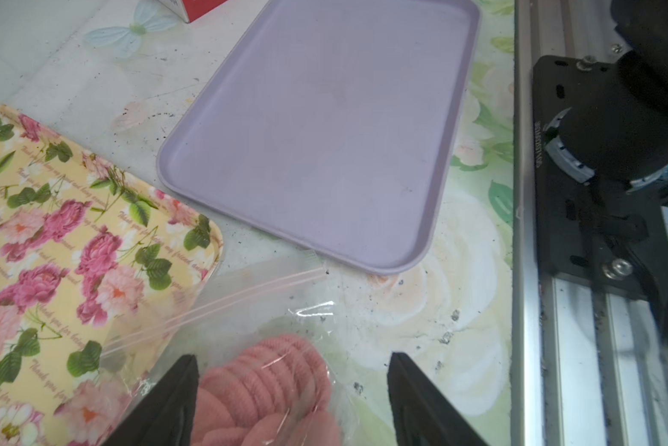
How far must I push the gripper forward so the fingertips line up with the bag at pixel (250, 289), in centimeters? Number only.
9.1

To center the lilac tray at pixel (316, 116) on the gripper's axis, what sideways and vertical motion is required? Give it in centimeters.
1.8 to the right, 4.0 up

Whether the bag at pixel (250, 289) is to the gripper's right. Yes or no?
No

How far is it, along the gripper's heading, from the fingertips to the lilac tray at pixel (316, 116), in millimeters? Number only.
205

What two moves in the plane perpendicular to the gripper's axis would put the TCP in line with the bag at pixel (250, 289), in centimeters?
3.2 to the left, 4.7 down

